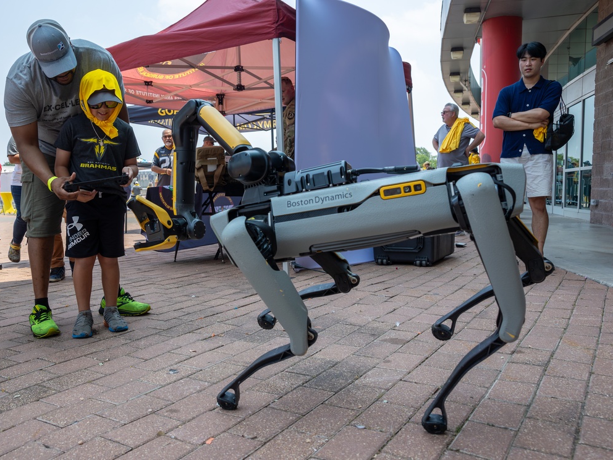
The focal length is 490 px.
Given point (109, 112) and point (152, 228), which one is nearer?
point (152, 228)

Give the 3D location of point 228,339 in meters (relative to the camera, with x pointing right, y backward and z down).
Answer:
(-0.48, -3.04, 0.67)

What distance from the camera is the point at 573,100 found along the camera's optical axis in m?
12.2

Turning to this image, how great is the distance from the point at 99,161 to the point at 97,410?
1748 millimetres

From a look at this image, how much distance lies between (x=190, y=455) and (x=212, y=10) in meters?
5.06

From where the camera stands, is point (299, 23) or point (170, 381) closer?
point (170, 381)

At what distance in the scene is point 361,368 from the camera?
2.44 m

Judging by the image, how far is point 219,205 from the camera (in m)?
6.99

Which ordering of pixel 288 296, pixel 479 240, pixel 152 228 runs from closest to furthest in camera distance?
pixel 479 240 < pixel 288 296 < pixel 152 228

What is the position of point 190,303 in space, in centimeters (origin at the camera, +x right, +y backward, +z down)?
(-96, -407, 61)

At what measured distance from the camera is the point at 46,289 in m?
3.40

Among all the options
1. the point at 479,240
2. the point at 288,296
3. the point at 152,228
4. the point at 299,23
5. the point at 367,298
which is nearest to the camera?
the point at 479,240

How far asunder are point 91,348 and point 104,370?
45 cm

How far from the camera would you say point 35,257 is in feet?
11.0

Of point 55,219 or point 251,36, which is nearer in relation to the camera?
point 55,219

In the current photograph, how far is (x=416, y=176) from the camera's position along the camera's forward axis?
1532 mm

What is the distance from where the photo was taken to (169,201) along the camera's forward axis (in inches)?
233

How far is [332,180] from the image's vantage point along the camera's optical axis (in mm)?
1654

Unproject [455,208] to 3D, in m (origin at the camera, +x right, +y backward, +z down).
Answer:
(0.45, -1.49, -0.06)

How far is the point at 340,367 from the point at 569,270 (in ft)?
10.9

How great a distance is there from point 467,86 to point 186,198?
21323mm

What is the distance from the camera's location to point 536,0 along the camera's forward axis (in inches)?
397

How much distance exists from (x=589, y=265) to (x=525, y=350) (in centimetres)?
293
